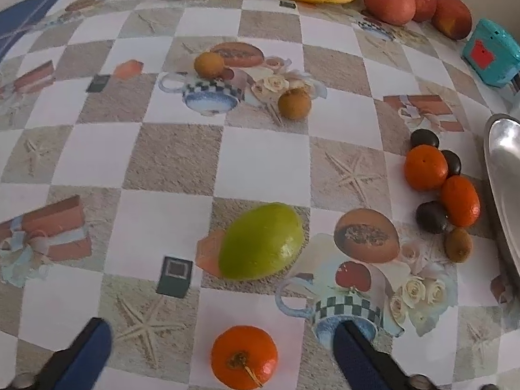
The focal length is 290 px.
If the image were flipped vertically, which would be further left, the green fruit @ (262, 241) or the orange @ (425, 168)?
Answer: The green fruit.
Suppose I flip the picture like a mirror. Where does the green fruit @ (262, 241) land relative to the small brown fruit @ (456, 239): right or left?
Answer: Right.
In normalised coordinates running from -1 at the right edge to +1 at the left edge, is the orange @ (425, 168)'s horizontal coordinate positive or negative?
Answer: Negative.
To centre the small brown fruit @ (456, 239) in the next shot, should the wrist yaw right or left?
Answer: Right.
